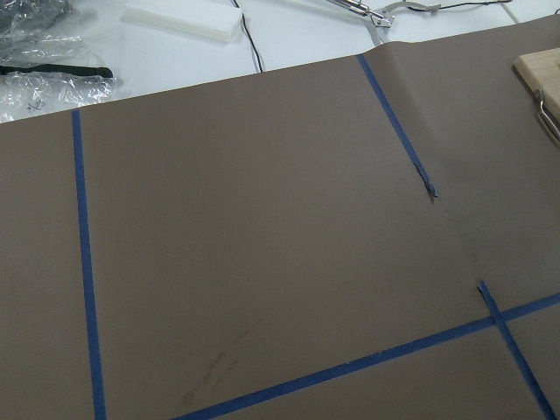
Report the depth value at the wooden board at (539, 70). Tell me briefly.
0.565 m.

